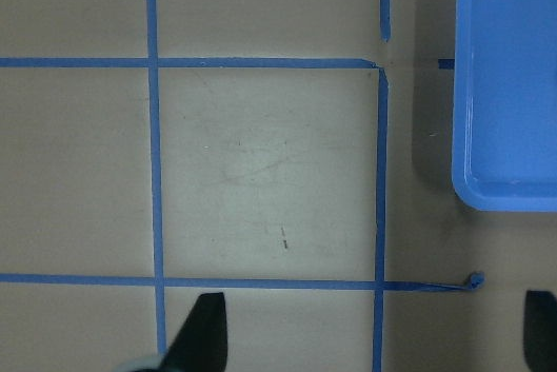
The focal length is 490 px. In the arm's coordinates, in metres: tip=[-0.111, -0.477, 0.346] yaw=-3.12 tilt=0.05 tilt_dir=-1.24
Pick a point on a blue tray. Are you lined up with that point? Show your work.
Blue tray: at (549, 1)
Going straight down, the gripper lands at: (359, 154)
Gap right in the picture ≈ 0.193 m
Gap up in the picture ≈ 0.155 m
Picture right, in the arm's axes = (cos(yaw), sin(yaw)) = (cos(-3.12), sin(-3.12)) = (-1.000, -0.022)
Picture up, in the arm's axes = (-sin(yaw), cos(yaw)) = (0.022, -1.000)
Move = gap right × picture right + gap up × picture up = 0.193 × (-1.000, -0.022) + 0.155 × (0.022, -1.000) = (-0.190, -0.159) m
New position = tip + move = (-0.111, -0.477) + (-0.190, -0.159) = (-0.301, -0.636) m
Length of the move = √((-0.190)² + (-0.159)²) = 0.248 m
Lined up (within 0.02 m)? 0.248 ≥ 0.02, so no
